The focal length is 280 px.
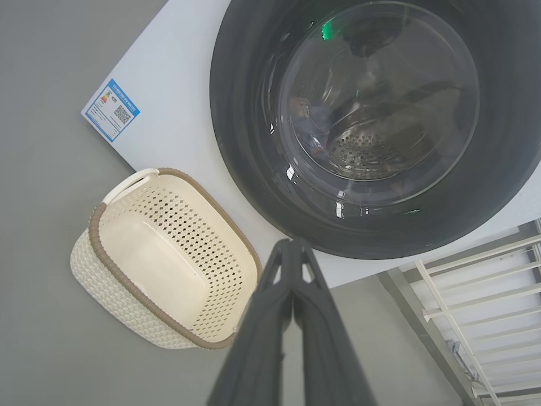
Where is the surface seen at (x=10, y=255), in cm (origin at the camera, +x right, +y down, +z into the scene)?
(-33.1, 6.7, 37.4)

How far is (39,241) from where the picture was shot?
406mm

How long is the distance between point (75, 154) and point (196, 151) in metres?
0.21

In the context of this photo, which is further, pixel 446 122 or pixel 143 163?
pixel 143 163

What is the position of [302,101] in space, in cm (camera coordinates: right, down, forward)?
(5.0, -15.5, 41.5)

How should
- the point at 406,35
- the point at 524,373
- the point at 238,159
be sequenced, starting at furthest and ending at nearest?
the point at 524,373, the point at 238,159, the point at 406,35

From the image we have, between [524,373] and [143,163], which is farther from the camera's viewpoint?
[524,373]

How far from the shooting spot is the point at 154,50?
426 millimetres

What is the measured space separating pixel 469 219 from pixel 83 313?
1.888 ft

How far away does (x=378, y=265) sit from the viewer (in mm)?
524

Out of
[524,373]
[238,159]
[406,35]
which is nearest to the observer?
[406,35]

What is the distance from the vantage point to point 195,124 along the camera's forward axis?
47.4cm

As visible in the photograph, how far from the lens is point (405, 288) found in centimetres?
148.3

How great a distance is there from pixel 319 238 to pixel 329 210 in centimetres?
5.1

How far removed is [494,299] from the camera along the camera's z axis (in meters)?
1.34

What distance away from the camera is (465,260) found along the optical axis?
4.306 feet

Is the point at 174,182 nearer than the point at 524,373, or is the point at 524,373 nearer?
the point at 174,182

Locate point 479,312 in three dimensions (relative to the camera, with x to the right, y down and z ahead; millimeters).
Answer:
(1171, 619, 1418)

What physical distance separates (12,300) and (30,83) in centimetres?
36.7

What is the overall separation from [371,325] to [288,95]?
3.606 feet

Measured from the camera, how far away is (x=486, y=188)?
14.13 inches

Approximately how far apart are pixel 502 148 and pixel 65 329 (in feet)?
2.06

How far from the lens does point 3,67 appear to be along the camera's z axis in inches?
18.29
